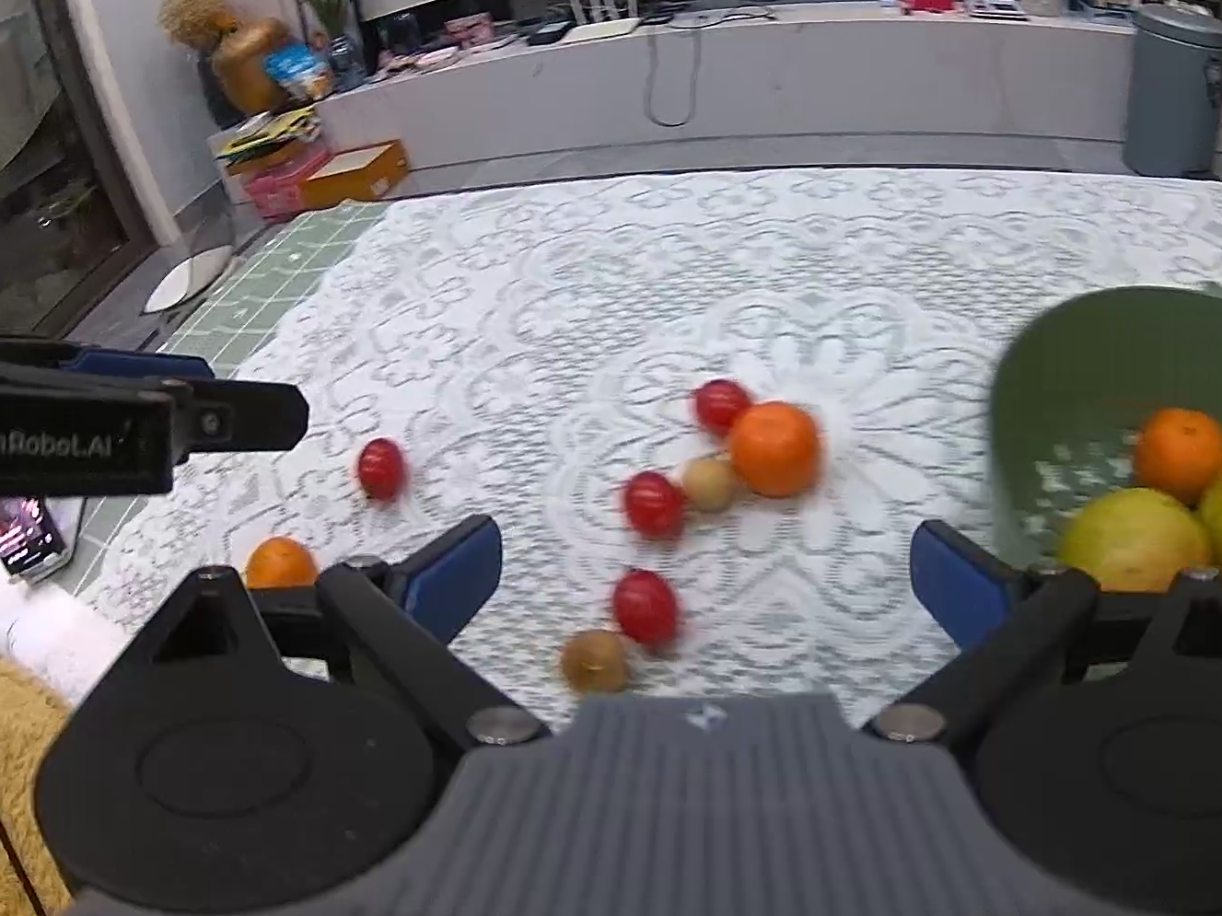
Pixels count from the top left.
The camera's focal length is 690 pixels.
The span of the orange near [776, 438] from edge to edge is 4.1 cm.
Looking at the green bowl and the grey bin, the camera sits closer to the green bowl.
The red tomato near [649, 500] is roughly 2.7 cm across.
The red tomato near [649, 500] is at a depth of 29.8 cm.
